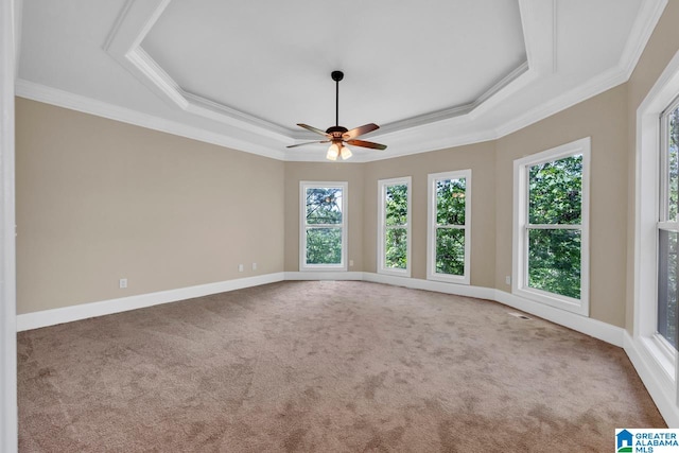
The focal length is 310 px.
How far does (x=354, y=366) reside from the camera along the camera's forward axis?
8.39 ft

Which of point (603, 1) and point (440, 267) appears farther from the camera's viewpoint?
point (440, 267)

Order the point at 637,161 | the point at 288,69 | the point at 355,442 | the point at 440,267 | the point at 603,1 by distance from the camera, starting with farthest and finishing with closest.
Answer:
the point at 440,267 → the point at 288,69 → the point at 637,161 → the point at 603,1 → the point at 355,442

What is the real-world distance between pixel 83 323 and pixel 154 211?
5.10ft

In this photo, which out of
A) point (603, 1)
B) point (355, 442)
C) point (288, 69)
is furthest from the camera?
point (288, 69)

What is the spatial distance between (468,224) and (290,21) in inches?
151

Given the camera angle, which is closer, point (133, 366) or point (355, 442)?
point (355, 442)

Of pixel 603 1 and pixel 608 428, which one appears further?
pixel 603 1

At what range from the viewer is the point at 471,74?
11.3ft

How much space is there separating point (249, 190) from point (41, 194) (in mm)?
2741

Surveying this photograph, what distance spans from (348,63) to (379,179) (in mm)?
3065

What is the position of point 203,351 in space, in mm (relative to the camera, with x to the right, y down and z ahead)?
(-1226, 1126, 2818)

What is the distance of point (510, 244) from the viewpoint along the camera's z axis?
442 centimetres

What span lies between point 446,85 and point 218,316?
154 inches

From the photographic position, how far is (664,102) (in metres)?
2.31

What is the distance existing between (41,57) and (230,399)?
3.42 meters

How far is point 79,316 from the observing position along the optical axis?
3641 millimetres

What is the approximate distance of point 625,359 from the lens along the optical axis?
2.72 m

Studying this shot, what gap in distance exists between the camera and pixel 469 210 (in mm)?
4996

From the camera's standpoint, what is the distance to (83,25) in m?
2.44

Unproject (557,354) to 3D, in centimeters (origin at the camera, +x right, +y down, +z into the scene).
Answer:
(196, 115, 281)

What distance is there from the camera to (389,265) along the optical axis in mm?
6004

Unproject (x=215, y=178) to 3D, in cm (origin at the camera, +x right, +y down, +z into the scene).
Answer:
(-200, -77, 507)
